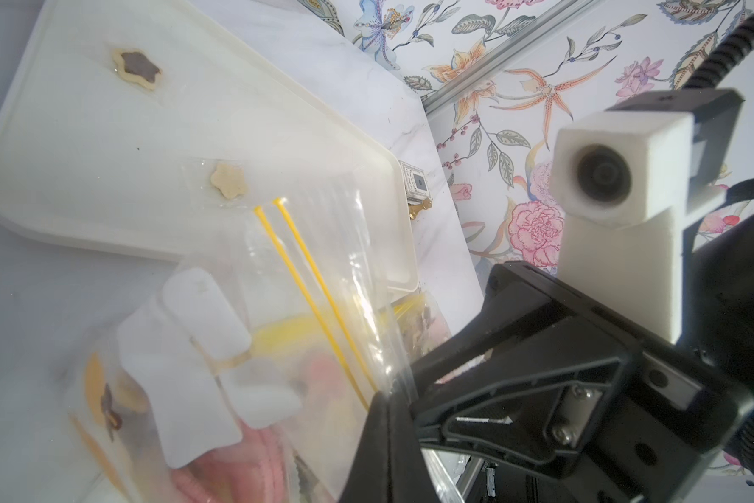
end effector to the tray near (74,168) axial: 0.116 meters
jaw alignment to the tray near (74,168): left by 0.195 meters and up by 0.050 meters
